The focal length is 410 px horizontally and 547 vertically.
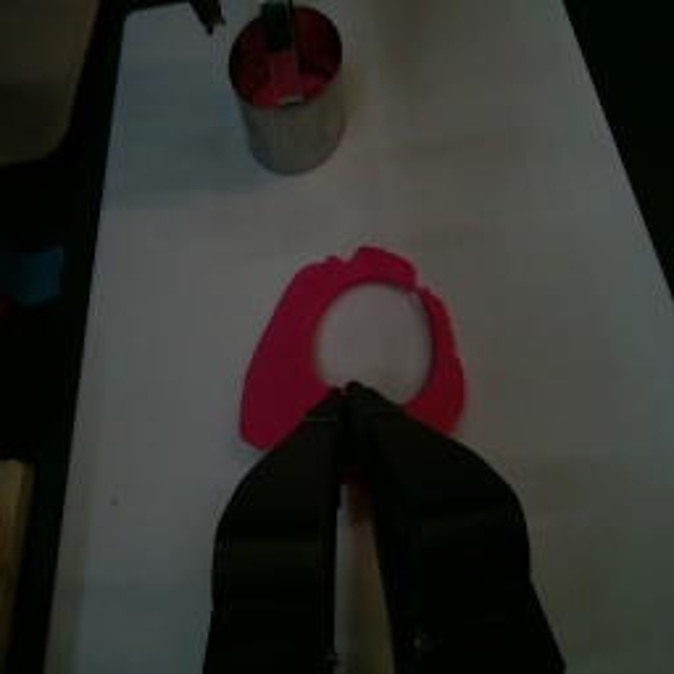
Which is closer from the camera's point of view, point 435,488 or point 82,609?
point 435,488

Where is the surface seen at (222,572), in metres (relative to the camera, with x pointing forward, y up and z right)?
(0.070, -0.030, -0.019)

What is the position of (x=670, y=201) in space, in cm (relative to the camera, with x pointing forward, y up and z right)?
(19.9, 5.0, 16.3)

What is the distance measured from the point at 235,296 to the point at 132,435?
67 millimetres

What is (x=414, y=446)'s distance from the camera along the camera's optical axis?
0.095 meters

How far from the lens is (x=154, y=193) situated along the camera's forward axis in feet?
0.739

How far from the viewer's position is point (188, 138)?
0.236 meters

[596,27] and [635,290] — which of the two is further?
[596,27]

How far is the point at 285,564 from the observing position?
7.0 centimetres

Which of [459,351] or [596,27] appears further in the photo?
[596,27]

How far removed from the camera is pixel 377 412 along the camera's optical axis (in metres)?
0.117

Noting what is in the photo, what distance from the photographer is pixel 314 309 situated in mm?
192

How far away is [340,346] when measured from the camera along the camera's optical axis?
0.619 feet

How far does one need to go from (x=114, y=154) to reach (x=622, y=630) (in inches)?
11.61

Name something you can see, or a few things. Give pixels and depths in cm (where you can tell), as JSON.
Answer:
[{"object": "pink dough ring", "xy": [330, 330]}, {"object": "white cutting board", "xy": [554, 240], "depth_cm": 19.7}]

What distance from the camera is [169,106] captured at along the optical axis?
24.5 centimetres

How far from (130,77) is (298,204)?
0.444 feet
